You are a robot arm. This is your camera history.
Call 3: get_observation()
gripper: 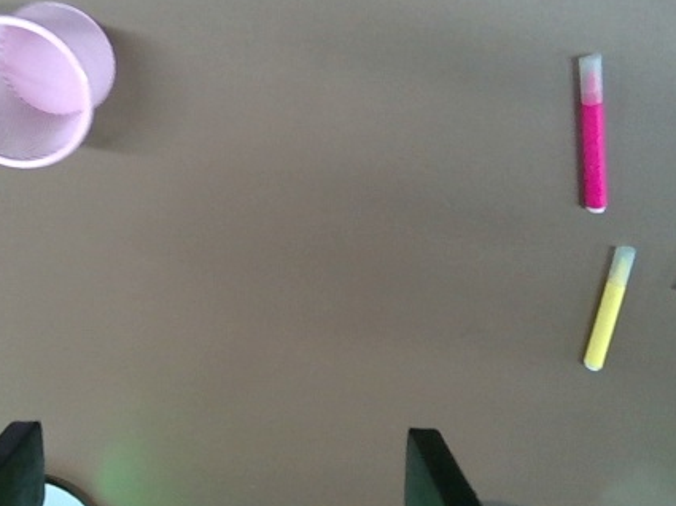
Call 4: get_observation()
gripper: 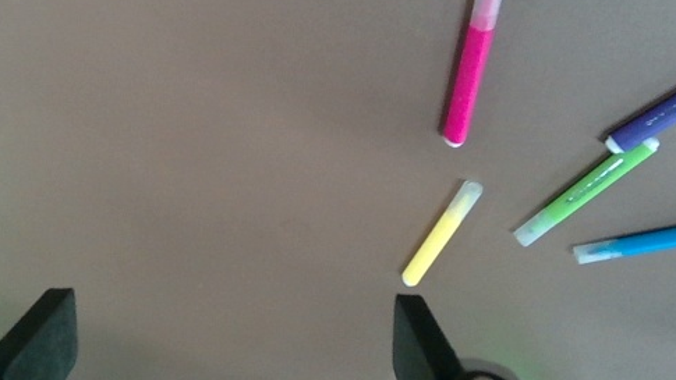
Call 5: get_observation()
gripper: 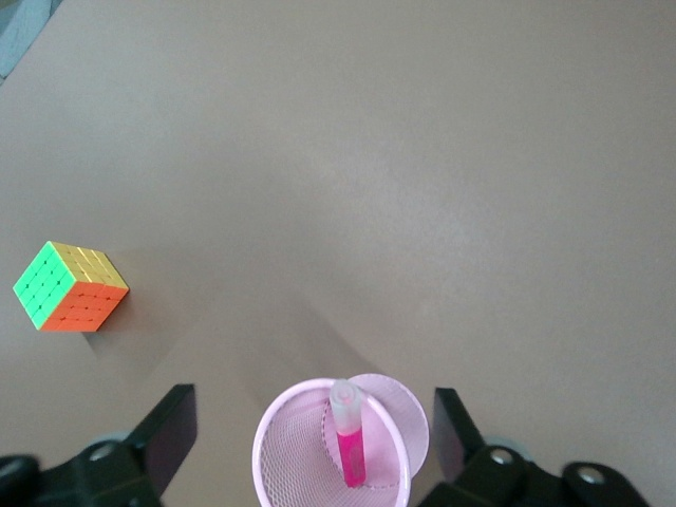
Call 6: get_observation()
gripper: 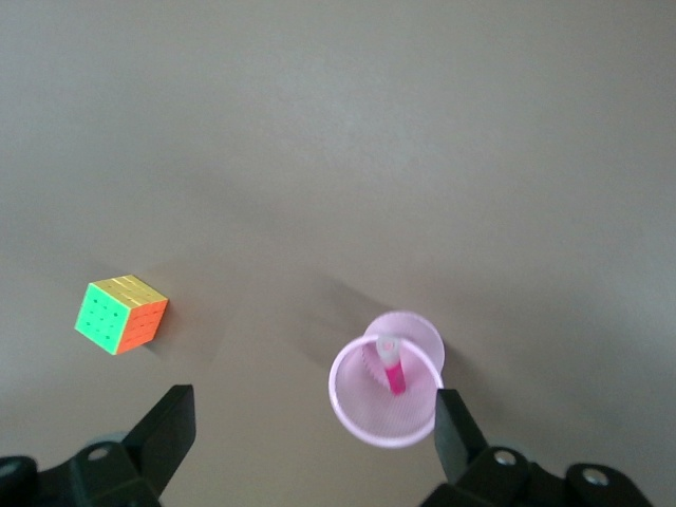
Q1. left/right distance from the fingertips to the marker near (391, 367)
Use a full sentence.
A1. The left-right offset of the marker near (391, 367) with respect to the end effector is 50 mm right.

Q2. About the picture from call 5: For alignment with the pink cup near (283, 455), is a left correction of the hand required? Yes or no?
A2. yes

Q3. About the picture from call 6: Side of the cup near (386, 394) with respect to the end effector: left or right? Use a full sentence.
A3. The lateral correction needed for the cup near (386, 394) is to the right.

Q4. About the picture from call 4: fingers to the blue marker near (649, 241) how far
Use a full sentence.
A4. The distance separating the blue marker near (649, 241) from the fingertips is 442 mm.

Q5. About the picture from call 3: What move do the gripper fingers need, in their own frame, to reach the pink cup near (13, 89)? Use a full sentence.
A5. To land the fingertips on the pink cup near (13, 89), translate the gripper 173 mm left, 140 mm up and 297 mm forward.

